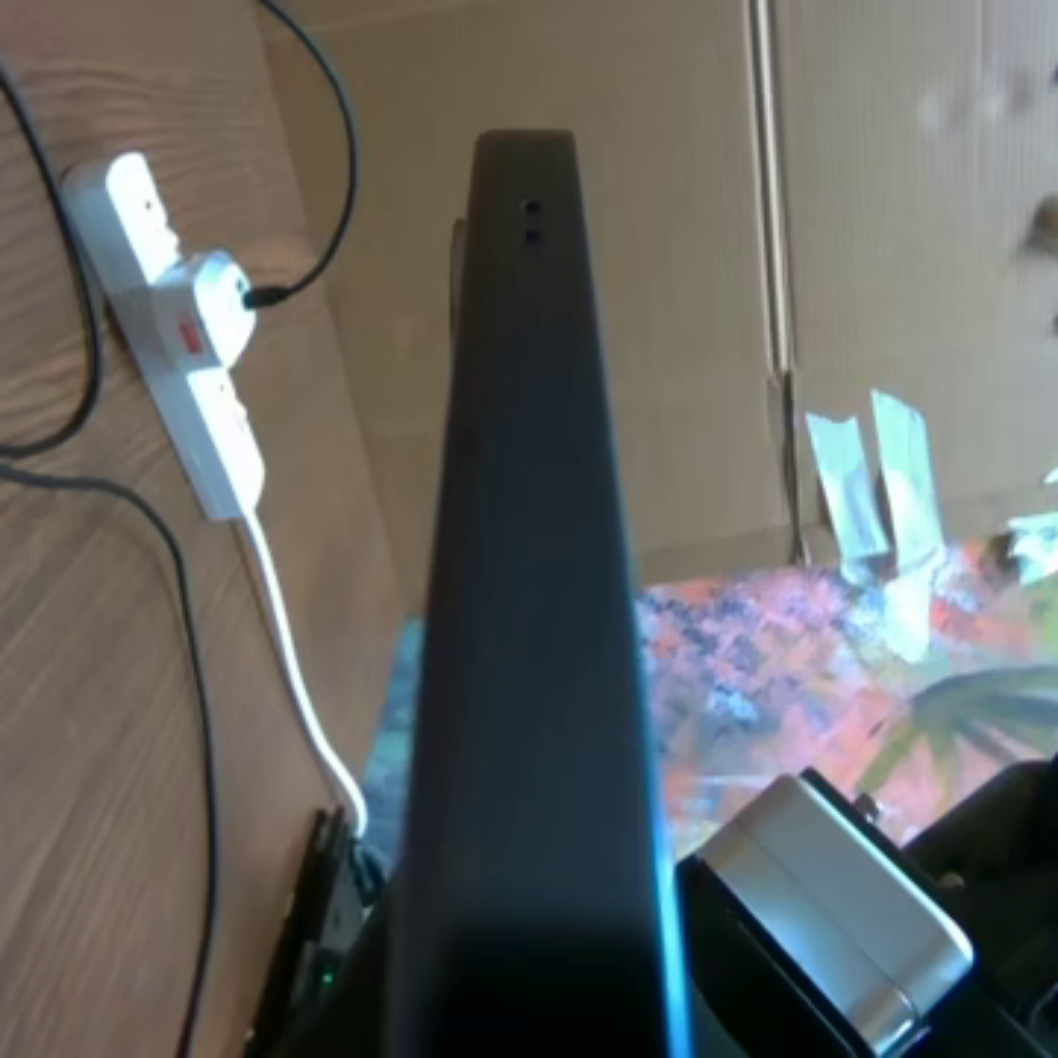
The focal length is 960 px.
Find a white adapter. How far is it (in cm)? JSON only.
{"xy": [177, 295], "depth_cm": 47.4}
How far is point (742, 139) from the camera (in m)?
0.88
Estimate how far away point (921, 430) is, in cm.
100.5
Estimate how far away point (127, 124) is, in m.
0.54
